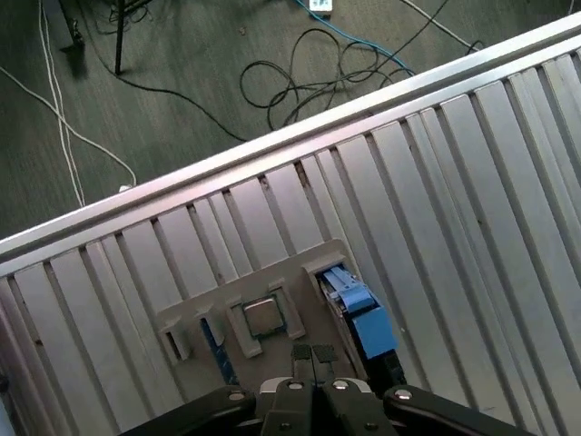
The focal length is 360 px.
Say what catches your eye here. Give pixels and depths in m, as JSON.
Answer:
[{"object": "disk", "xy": [362, 318], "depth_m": 0.217}, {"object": "small square chip", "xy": [264, 314], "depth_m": 0.354}, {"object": "slatted table", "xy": [436, 182], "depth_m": 0.380}]

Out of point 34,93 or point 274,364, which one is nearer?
point 274,364

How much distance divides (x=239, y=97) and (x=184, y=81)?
19.1 centimetres

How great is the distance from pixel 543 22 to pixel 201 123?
48.76 inches

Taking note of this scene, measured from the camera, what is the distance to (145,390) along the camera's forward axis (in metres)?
0.37

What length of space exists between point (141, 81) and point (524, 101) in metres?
1.16

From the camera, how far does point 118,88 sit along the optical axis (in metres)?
1.20

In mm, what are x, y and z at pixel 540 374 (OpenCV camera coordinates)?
(273, 165, 386)

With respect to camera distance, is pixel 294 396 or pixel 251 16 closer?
pixel 294 396

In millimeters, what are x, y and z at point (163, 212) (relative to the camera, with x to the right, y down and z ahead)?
(-129, -10, 373)

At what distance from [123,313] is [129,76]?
1076 mm

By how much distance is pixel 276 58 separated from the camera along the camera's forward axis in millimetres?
1214

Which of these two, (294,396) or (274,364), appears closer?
(294,396)

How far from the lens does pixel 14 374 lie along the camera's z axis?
1.212 ft

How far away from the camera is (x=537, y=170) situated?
1.258 ft

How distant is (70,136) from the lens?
120.0 cm

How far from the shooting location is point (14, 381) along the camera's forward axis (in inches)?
14.55

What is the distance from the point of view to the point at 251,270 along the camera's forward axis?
37.3 cm
